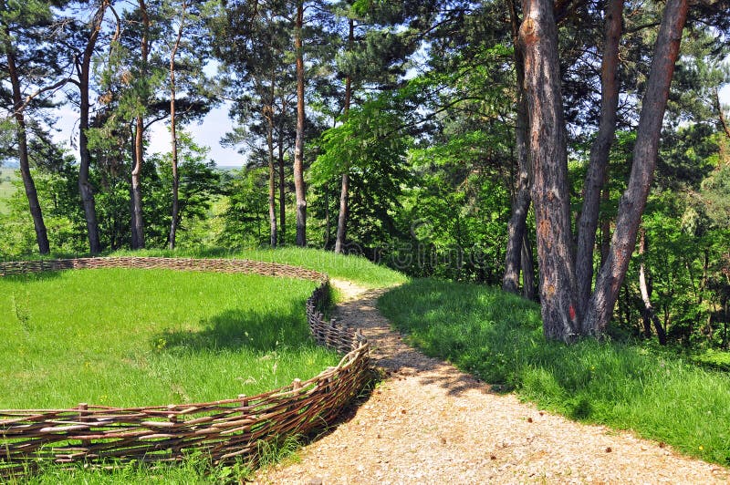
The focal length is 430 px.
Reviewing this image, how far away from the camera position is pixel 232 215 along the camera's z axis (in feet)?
114

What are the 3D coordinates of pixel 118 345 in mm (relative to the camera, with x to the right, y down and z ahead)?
(-5078, 2112, 8891)

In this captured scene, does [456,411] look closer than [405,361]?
Yes

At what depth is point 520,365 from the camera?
6500 millimetres

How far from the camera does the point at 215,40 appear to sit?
59.2 feet

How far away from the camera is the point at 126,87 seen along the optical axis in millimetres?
15727

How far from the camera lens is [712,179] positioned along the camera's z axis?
18156 mm

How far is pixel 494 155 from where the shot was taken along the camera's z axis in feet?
56.0

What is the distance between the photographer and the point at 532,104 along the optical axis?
760cm

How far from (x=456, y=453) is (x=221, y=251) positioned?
63.2ft

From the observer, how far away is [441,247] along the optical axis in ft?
89.7

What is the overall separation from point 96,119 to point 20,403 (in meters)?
21.1

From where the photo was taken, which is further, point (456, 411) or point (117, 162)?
point (117, 162)

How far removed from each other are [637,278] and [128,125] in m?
26.2

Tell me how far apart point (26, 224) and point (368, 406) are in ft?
132

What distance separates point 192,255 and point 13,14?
11.8 m

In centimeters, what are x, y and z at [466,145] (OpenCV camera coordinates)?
(350, -335, 1488)

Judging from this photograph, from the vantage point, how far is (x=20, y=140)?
21.8 meters

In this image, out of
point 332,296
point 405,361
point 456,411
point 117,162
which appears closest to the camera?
point 456,411

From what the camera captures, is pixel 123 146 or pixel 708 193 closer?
pixel 708 193

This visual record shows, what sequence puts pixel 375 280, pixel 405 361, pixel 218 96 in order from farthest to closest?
1. pixel 218 96
2. pixel 375 280
3. pixel 405 361

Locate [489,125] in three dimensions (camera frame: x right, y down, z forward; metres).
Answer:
(4.71, -4.43, 16.34)

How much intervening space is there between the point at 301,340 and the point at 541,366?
4432 mm
